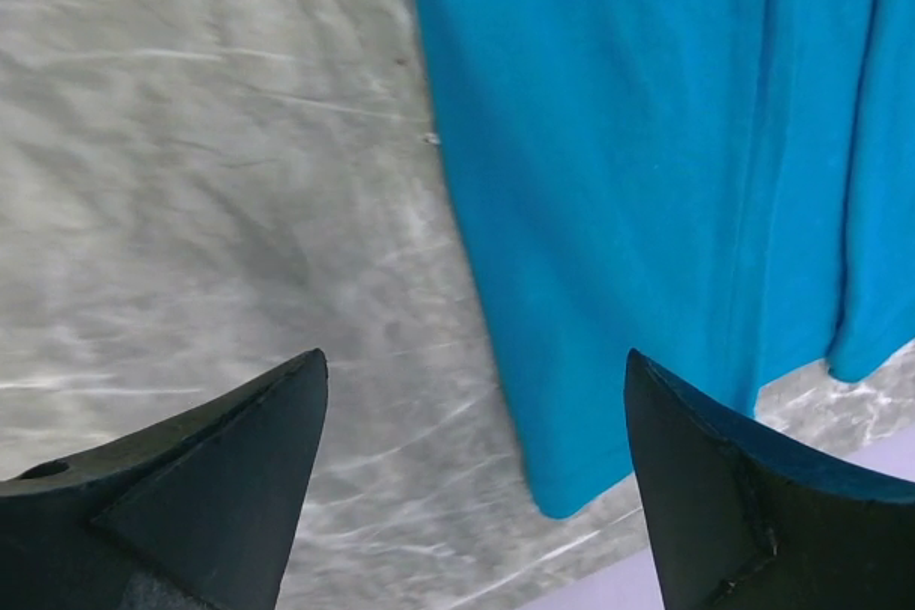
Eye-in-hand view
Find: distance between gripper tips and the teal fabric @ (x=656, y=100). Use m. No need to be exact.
0.09m
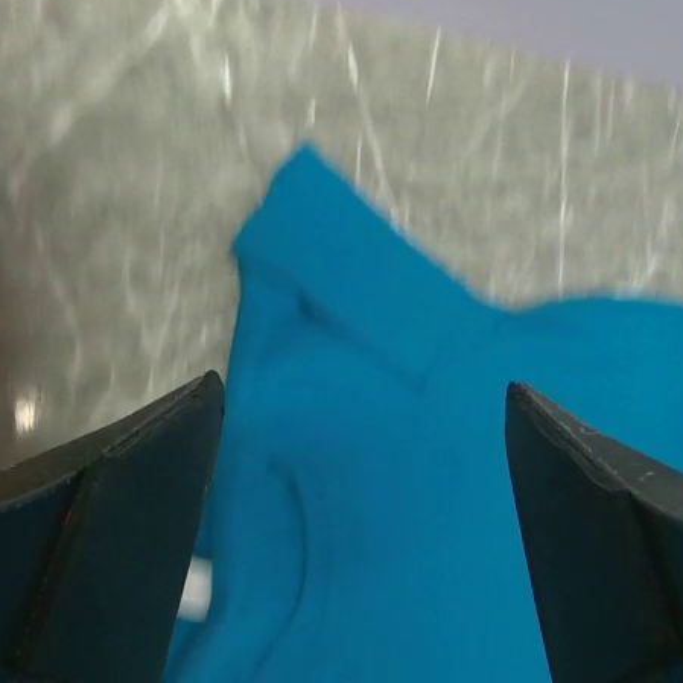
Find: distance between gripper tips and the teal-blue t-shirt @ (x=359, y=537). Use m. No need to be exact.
0.25m
